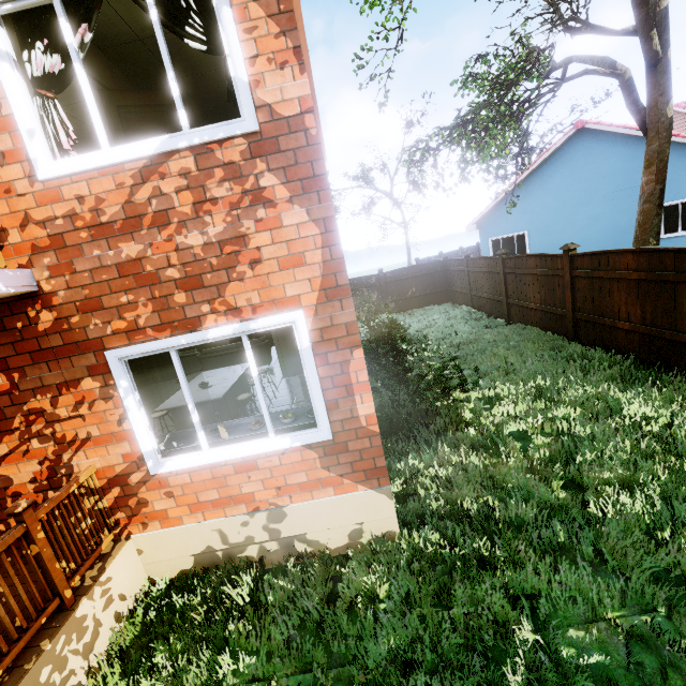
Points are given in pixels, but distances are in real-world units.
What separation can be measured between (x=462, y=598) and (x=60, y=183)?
5.18m

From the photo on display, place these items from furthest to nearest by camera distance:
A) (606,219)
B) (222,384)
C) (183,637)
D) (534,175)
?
(534,175), (606,219), (222,384), (183,637)

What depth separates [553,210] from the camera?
54.9ft

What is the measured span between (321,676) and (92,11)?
5.83 m

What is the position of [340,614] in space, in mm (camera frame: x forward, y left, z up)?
(3271, 26, -2592)

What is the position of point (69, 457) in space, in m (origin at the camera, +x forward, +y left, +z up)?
(3.66, 2.93, -1.22)

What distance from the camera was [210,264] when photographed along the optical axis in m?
3.24

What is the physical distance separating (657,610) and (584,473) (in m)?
1.56

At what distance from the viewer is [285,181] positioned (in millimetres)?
3088

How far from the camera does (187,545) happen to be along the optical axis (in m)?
3.93

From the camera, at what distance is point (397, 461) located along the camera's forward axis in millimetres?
5246

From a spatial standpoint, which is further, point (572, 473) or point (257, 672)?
point (572, 473)

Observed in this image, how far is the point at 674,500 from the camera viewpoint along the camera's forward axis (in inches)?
139

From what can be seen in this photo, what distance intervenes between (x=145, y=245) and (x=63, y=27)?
1.78 metres

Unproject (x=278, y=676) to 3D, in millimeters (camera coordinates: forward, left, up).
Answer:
(2906, 549, -2829)

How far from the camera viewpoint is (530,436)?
5434mm

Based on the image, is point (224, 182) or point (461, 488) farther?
point (461, 488)

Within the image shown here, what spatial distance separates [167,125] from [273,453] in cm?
450

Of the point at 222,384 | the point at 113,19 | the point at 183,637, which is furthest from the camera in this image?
the point at 222,384

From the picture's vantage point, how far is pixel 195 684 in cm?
293

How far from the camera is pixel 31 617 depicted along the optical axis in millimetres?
2795

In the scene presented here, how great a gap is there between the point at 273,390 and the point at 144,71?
5987 millimetres

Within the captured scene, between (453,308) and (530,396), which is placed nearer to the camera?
(530,396)
